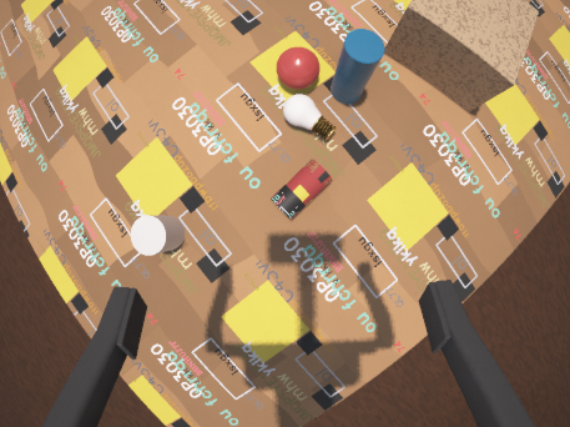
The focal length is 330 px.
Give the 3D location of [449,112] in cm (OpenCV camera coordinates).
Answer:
(16.7, -10.2, 29.7)

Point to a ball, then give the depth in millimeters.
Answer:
[298,68], 262 millimeters

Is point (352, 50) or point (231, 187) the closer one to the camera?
point (352, 50)

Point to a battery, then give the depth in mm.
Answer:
(302, 189), 273 mm

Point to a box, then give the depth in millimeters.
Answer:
(464, 38), 213 millimeters

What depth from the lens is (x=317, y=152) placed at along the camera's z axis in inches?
11.77

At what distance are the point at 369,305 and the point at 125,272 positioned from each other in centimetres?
24.1

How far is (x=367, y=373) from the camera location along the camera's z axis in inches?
11.65

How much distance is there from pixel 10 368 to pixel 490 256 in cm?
209.2

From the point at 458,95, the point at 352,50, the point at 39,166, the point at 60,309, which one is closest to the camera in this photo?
the point at 352,50

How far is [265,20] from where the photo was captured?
0.989ft

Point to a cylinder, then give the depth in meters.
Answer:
[156, 234], 0.252 meters

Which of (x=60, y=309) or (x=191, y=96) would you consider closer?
(x=191, y=96)

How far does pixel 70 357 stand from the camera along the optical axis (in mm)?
1211

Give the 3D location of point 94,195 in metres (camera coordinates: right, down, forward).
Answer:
(-0.197, -0.019, 0.303)

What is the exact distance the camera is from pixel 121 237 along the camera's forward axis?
302 millimetres

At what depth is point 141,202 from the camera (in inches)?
11.87

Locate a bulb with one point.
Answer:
[307, 115]

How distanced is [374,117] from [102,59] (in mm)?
300

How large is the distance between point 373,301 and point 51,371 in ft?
5.508

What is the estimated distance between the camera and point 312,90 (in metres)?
0.300

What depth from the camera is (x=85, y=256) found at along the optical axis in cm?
30.2
